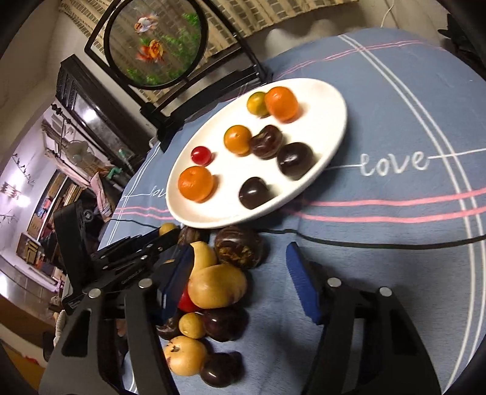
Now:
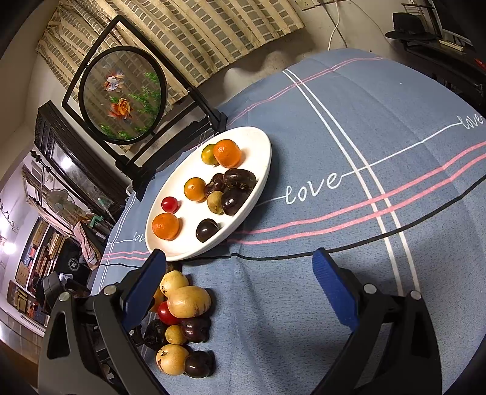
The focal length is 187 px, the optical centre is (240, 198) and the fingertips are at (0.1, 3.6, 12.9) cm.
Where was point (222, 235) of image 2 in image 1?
[277, 204]
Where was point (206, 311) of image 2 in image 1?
[238, 301]
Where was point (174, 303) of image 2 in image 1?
[199, 288]
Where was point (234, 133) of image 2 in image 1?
[290, 83]
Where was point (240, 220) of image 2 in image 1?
[304, 186]
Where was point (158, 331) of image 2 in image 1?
[170, 317]
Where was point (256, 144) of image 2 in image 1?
[318, 98]
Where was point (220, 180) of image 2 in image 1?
[273, 133]
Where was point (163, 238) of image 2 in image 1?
[191, 199]
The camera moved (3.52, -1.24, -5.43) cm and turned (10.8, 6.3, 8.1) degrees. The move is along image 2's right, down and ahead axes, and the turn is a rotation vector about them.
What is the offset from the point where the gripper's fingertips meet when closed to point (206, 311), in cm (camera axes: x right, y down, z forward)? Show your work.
Same point in image 1: (238, 301)
Lens distortion: too large to triangulate
Depth: about 17.1 cm
Right of the camera: about -3.7 cm
Down from the camera: about 12.1 cm
Offset = (right, down, depth) - fingertips = (-3.7, 12.1, 17.1) - (0.1, 3.6, 12.9) = (-3.8, 8.5, 4.2) cm
Between the fingers? no
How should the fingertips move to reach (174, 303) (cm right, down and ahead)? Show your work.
Same point in image 1: (199, 288)
Lens distortion: too large to triangulate
Depth: about 15.4 cm
Right of the camera: about -6.5 cm
Down from the camera: about 10.3 cm
Offset = (right, down, depth) - fingertips = (-6.5, 10.3, 15.4) - (0.1, 3.6, 12.9) = (-6.6, 6.7, 2.5) cm
Between the fingers? no
